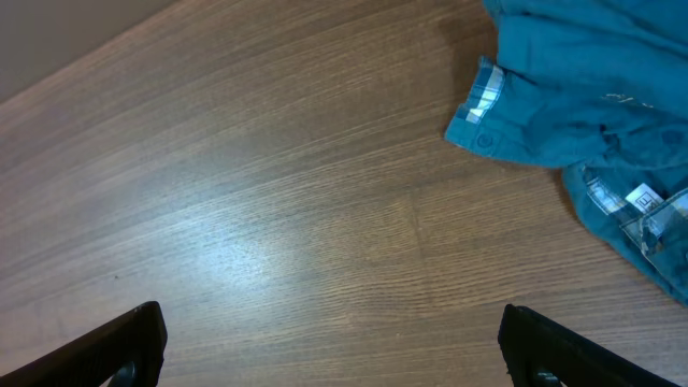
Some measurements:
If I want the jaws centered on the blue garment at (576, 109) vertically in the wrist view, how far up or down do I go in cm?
Roughly 2.4 centimetres up.
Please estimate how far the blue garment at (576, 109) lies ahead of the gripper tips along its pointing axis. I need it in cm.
That'd be 17.5 centimetres.
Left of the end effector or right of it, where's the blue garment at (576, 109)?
Right!
